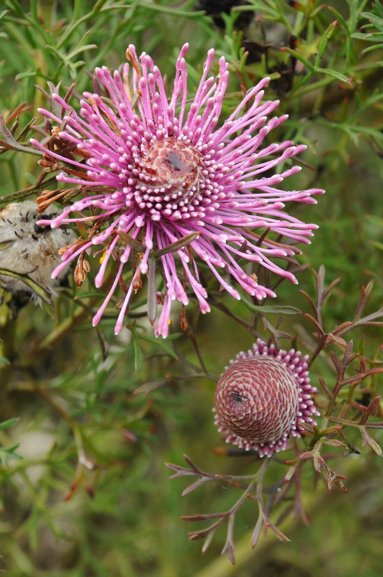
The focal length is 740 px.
- What is the distance between the camera and the flower center? Tell me briefly.
- About 0.146 meters from the camera.
- How far from the flower center @ (171, 170) is the scaly flower cone @ (265, 399)? Tell me briefly.
- About 0.049 meters, straight-line.
- Not the length, the width: how wide is the scaly flower cone? Tell me briefly.
- 0.022 meters, roughly.
- Grasp planning: width of the flower center? Tell me briefly.
- Probably around 0.013 meters.
- Width across the isopogon formosus flower @ (176, 183), please. Tell me briefly.
- I'd say 0.060 meters.
- the depth at the scaly flower cone? Tell me briefly.
- It's roughly 0.149 meters from the lens.
